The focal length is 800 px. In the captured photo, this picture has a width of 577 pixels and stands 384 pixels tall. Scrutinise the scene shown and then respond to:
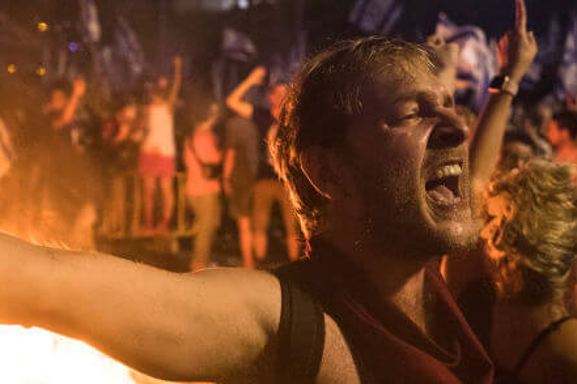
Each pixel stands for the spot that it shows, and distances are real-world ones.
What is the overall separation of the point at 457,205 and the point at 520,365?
112 cm

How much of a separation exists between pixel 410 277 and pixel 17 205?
9.82 m

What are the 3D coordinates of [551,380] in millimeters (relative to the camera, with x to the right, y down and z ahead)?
(901, 645, 2711)

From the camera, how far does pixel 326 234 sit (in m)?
1.86

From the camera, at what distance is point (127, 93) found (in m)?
18.0

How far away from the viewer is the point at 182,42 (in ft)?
161

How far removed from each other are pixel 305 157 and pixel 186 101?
51.7 ft

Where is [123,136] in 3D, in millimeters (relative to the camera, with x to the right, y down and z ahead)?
(-2935, -1022, 14686)

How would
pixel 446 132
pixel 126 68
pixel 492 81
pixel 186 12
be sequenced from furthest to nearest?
pixel 186 12, pixel 126 68, pixel 492 81, pixel 446 132

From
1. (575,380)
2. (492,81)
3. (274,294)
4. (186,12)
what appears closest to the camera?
(274,294)

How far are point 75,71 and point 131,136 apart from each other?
51.8ft

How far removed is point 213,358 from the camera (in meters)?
1.45

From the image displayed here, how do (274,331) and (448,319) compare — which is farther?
(448,319)

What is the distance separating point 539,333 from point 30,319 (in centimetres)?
194

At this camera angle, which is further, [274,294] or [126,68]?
[126,68]

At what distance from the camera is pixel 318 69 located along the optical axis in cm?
194

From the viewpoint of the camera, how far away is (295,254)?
1052cm

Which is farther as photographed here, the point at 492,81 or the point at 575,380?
the point at 492,81

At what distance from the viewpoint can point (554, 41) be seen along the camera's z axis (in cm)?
1618

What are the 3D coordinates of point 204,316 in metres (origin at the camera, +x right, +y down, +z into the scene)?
(-0.14, 0.22, 1.44)

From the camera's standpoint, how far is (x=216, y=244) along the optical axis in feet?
42.4

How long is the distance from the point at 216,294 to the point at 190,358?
12 cm

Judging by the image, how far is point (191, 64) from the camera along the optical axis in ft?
132
